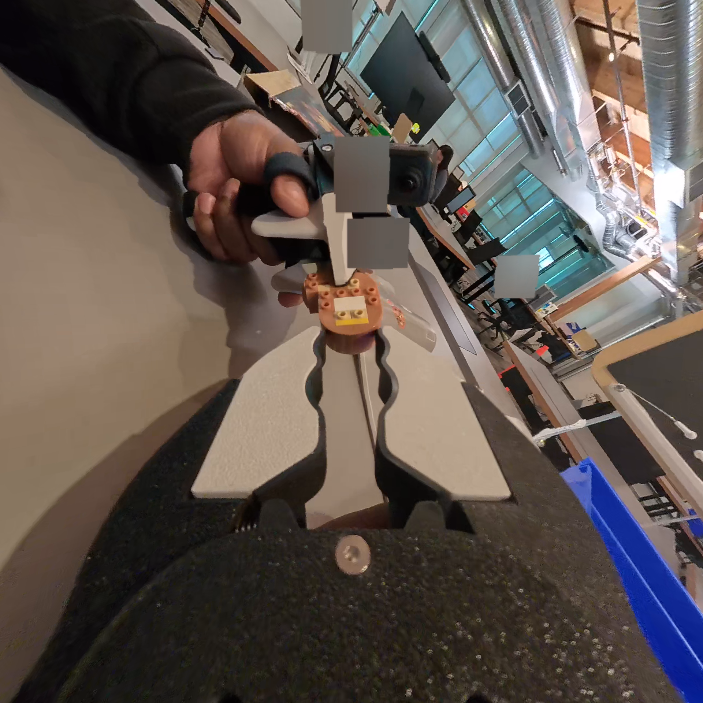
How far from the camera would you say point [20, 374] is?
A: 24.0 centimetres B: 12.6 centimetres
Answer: B
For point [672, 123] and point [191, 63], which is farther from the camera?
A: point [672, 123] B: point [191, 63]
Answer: A
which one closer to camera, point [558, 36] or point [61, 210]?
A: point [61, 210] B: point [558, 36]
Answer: A
